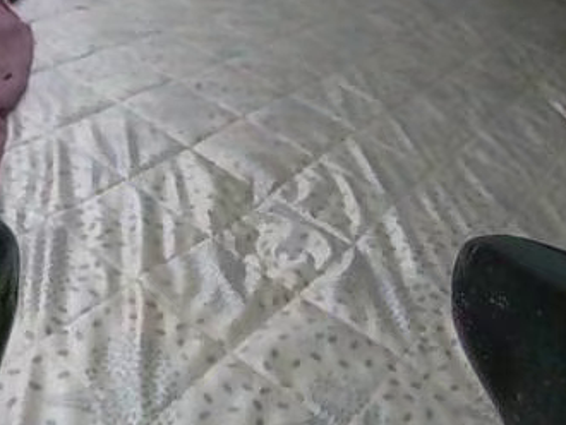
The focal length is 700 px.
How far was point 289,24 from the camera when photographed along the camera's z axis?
1006 millimetres

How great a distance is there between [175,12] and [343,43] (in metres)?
0.246

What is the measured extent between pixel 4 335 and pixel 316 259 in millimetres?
531

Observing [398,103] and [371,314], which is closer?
[371,314]

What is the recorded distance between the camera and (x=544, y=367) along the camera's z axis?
0.085 m

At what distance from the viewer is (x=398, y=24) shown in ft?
3.700

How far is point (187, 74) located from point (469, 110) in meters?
0.386

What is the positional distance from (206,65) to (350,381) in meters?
0.460

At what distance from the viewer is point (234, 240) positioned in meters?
0.608

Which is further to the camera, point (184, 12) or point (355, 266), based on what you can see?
point (184, 12)

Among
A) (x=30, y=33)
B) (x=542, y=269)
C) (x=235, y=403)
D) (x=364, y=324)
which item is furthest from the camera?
(x=30, y=33)

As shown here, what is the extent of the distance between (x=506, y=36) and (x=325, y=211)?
704 mm

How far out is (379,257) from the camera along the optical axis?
64.9 centimetres

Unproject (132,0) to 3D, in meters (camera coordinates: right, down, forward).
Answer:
(-0.205, -0.289, 0.921)

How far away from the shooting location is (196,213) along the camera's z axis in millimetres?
621

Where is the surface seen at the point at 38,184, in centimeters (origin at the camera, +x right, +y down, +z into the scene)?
(-21.5, -2.5, 58.7)

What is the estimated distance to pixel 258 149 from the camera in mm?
729

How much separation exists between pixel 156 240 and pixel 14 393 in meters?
0.188

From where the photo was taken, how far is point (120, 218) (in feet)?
1.919

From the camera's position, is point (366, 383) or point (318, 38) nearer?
point (366, 383)

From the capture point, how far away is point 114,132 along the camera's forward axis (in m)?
0.677

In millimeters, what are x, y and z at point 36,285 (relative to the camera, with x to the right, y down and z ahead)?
(-185, 55, 502)

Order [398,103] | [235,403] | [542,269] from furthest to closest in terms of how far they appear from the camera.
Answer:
[398,103], [235,403], [542,269]
